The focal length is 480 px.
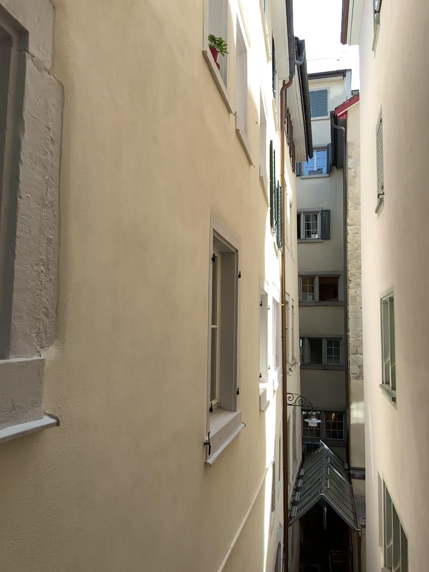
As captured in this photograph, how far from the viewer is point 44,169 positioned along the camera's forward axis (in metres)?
1.45

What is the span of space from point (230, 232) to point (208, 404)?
1.54m

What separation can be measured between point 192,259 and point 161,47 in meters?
1.23

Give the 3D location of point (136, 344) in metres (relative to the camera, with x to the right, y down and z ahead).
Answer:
(-0.36, 0.27, 2.16)

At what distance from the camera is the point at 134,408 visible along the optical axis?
2.12 metres

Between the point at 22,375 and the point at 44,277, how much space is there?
1.00 feet

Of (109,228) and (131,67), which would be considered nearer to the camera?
(109,228)

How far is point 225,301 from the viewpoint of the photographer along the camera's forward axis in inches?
185

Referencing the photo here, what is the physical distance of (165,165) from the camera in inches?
101

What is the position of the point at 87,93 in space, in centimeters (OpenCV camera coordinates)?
(-46, -68, 170)

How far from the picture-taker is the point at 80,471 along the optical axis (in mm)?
1639

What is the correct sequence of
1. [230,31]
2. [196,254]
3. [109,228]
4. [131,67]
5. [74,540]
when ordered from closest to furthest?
[74,540] → [109,228] → [131,67] → [196,254] → [230,31]

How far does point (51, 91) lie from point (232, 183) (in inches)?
115

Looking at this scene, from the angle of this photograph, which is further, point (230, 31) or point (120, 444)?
point (230, 31)

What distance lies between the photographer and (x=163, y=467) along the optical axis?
250 centimetres

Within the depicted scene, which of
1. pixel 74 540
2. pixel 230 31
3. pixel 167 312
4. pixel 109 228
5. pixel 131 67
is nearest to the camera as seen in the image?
pixel 74 540

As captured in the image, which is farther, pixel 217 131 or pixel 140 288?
pixel 217 131

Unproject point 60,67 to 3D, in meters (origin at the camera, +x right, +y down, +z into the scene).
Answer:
(-0.50, -0.70, 1.54)

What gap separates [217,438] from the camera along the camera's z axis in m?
3.78

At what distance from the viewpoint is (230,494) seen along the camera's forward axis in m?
4.18

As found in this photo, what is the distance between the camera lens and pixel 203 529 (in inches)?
130

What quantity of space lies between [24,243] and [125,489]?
1177 millimetres

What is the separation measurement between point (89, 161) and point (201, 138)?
166 centimetres
